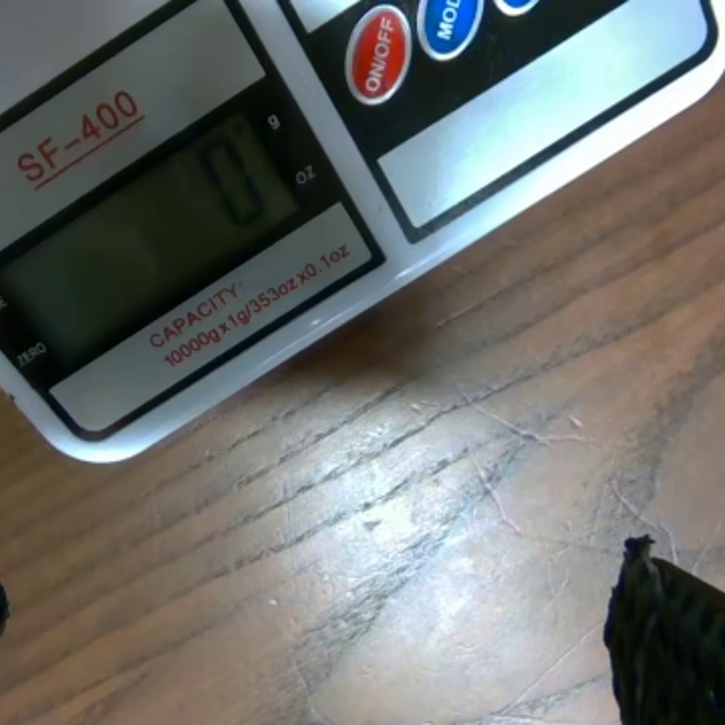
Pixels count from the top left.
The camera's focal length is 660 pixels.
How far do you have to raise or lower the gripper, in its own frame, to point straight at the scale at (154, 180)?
up 5.1 centimeters
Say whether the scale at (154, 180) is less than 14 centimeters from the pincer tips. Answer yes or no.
yes
